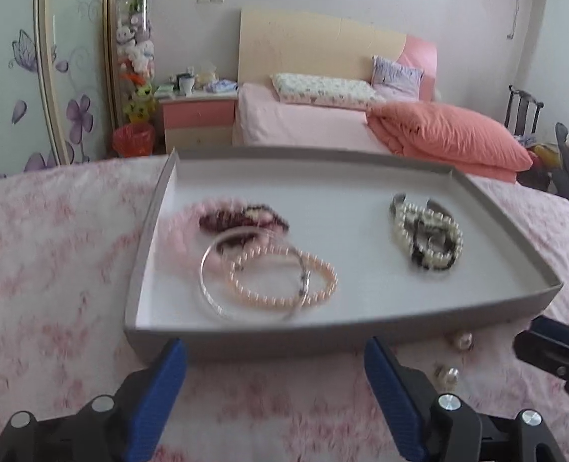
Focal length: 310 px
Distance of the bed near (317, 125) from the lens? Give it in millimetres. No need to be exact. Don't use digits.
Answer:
One thousand three hundred ninety-five millimetres.
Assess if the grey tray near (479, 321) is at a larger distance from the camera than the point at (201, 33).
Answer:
No.
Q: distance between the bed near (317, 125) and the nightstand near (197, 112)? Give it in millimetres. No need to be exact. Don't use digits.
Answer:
Seven hundred seventy-eight millimetres.
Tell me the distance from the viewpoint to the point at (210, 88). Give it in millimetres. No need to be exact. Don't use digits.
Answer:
One thousand seven hundred fifty-four millimetres.
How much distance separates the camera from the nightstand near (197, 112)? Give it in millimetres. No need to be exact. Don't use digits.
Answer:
One thousand seven hundred seventeen millimetres.
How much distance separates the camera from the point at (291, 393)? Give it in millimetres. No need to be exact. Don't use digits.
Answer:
One hundred forty-three millimetres.
